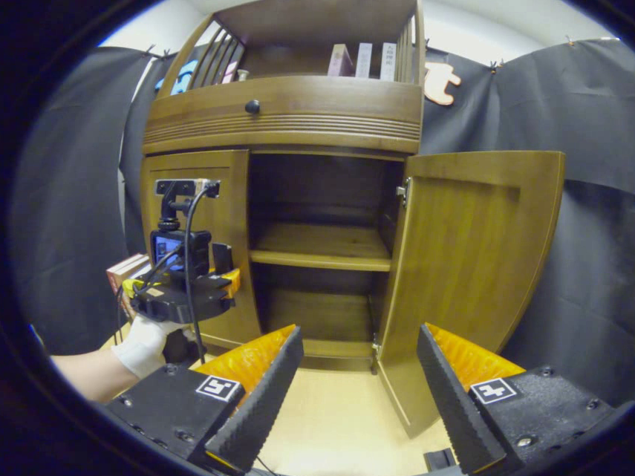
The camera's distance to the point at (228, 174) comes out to 39.8 centimetres.
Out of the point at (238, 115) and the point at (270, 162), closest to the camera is the point at (238, 115).
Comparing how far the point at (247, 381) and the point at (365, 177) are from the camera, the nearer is the point at (247, 381).
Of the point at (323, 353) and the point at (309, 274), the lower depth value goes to the point at (323, 353).
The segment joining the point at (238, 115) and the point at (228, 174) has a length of 12.7 centimetres.
